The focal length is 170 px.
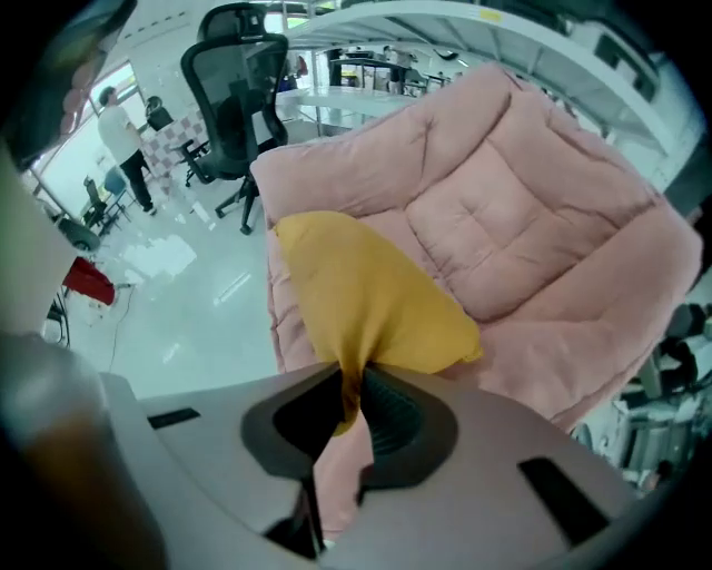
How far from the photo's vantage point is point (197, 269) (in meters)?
0.86

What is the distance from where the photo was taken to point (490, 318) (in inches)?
10.88

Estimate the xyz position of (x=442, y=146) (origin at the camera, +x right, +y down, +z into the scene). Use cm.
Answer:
(21.5, -32.9, 31.7)

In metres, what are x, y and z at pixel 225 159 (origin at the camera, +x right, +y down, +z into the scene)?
(-0.624, -0.593, 0.592)

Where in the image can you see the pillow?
(356, 291)

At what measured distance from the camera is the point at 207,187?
47.19 inches

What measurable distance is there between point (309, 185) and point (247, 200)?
835mm

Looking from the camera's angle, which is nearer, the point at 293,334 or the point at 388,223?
the point at 293,334

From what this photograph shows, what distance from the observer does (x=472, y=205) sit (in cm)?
33.1

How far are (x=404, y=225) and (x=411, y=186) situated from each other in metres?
0.10

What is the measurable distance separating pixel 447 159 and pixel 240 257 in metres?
1.09

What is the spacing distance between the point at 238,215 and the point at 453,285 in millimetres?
1353

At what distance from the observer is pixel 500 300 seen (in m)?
0.27

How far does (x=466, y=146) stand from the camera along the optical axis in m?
0.30

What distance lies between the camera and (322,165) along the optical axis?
318 mm

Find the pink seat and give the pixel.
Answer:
(523, 224)

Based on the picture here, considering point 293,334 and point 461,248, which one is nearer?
point 293,334

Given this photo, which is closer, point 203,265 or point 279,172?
point 279,172

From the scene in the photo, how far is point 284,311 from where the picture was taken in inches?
12.07
